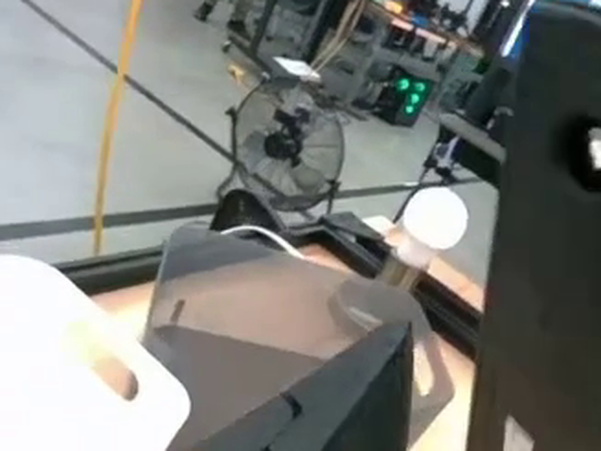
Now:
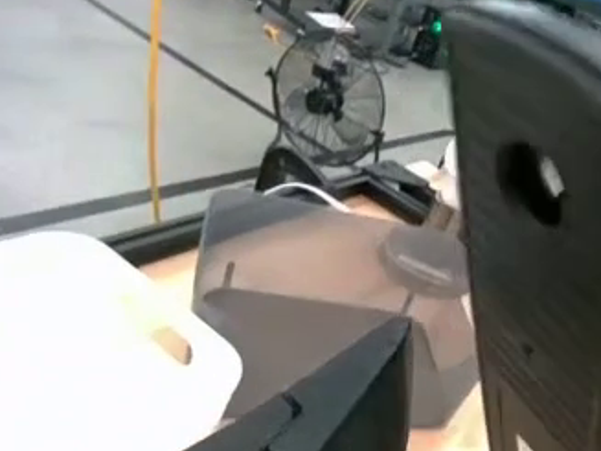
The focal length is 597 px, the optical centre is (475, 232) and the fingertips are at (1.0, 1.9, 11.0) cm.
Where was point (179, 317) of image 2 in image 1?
[128, 350]
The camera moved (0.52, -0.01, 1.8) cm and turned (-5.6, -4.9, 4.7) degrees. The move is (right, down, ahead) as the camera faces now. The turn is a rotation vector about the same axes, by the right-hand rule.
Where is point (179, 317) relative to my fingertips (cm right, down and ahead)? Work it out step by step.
Match in image 1: (128, 350)
Lens distortion: small
With the camera's turn undone = (128, 350) rotated by (5.6, 4.9, -4.7) degrees = (206, 311)
Disparity in x = 206 - 179 = 27 px
Pixels from centre = 206 - 475 = -269 px
Depth = (focal length * move right - pixels from centre * move ahead) / disparity = (597 * 0.52 - (-269) * 1.8) / 27 = (310.44 - (-484.2)) / 27 = 794.64 / 27 = 29.4 cm
Right of the camera = (x - centre x) * depth / focal length = (179 - 475) * 29.4 / 597 = -14.6 cm
Down from the camera = (y - centre y) * depth / focal length = (317 - 232) * 29.4 / 597 = 4.2 cm
Offset = (right, down, depth) - fingertips = (-14.6, 4.2, 29.4) - (1.0, 1.9, 11.0) = (-15.6, 2.3, 18.4) cm
Would closing now pinch that exact spot? no
